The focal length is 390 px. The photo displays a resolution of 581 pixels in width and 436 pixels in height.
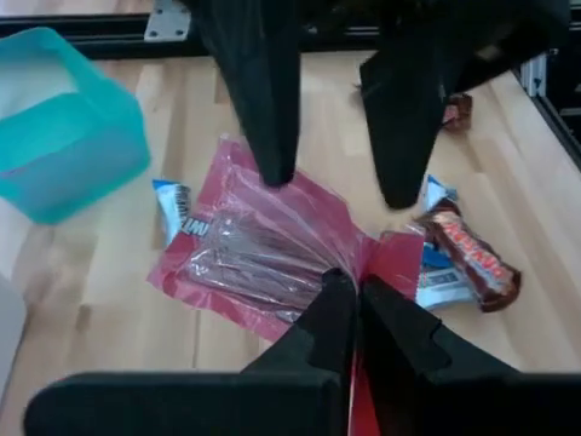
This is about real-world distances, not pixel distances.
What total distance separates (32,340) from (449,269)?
0.31 meters

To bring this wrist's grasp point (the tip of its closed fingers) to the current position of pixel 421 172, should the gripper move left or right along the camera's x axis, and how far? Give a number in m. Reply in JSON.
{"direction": "right", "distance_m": 0.024}

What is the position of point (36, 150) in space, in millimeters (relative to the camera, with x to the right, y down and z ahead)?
(-248, -66, 403)

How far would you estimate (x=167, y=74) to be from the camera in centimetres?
47.3

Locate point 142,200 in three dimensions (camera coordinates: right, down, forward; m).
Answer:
(-0.131, -0.016, 0.359)

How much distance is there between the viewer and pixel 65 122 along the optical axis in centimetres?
42.6

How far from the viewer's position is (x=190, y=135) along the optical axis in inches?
16.12

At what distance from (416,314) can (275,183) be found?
0.05 meters

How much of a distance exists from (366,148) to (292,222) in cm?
28.5

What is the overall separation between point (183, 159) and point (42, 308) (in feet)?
0.56

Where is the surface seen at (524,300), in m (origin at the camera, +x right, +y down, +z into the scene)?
(0.181, 0.064, 0.288)

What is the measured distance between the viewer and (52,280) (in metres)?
0.31

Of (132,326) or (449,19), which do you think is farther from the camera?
(132,326)

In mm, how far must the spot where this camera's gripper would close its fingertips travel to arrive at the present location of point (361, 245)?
13

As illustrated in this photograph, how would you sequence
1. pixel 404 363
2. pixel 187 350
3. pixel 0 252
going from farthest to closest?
pixel 0 252 > pixel 187 350 > pixel 404 363

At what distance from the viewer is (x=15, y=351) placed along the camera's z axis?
0.28 meters

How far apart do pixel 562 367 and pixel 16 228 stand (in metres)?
0.44

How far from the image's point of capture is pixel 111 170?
35.1 cm

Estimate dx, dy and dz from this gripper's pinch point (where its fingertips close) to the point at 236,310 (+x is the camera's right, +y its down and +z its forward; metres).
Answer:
(-0.036, 0.010, 0.020)

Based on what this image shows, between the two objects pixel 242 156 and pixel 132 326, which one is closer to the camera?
pixel 242 156

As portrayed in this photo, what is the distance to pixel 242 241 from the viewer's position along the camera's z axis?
0.433 feet

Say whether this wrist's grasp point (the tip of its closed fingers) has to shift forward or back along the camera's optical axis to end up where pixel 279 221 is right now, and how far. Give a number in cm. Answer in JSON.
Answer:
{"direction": "forward", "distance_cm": 2.0}

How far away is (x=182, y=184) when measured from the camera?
369 millimetres

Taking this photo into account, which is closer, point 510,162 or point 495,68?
point 495,68

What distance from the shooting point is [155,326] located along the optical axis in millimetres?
288

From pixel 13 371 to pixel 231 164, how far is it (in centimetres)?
24.2

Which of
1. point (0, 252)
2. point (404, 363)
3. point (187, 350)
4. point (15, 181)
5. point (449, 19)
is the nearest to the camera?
point (404, 363)
